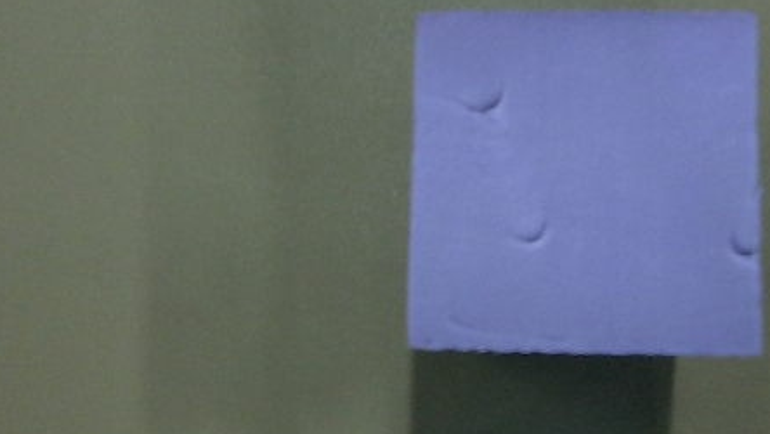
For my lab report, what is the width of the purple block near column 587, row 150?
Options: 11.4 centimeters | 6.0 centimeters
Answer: 6.0 centimeters
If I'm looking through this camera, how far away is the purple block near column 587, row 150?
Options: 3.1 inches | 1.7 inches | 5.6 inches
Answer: 5.6 inches
